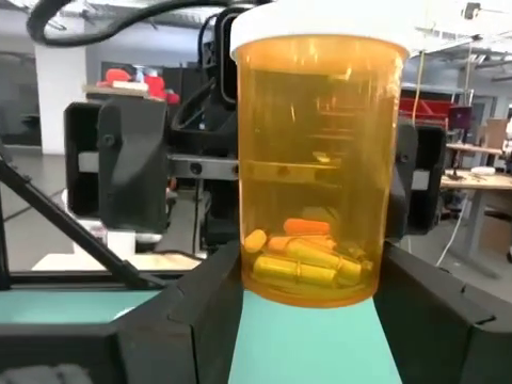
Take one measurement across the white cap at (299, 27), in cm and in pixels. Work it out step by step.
Physical size ~ 4.2 cm
Edges: (232, 30), (413, 23)
Apparent size = sqrt((413 - 232)**2 + (30 - 23)**2) = 181 px
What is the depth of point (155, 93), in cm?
301.1
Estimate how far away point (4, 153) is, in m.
0.507
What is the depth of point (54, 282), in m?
0.581
